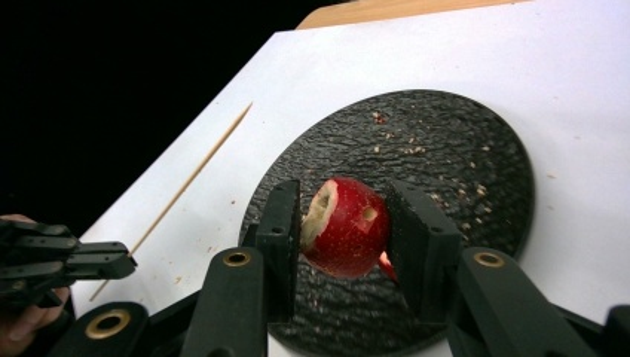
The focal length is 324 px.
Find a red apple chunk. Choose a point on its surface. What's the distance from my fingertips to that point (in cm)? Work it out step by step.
Where the fingertips would meet: pixel (340, 196), depth ≈ 11.2 cm
Red apple chunk: pixel (345, 226), depth ≈ 8.8 cm
Forward = object depth − fingertip depth = 8.8 − 11.2 = -2.4 cm
Right of the fingertips ≈ 0.0 cm
Down from the fingertips ≈ 0.7 cm
Straight-line distance = √(forward² + right² + down²) = √((-2.4)² + 0.0² + 0.7²) = 2.5 cm
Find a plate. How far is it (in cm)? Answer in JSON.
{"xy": [448, 149], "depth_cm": 21.9}
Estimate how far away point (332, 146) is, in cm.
28.5
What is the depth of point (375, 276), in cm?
19.7
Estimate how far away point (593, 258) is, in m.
0.155
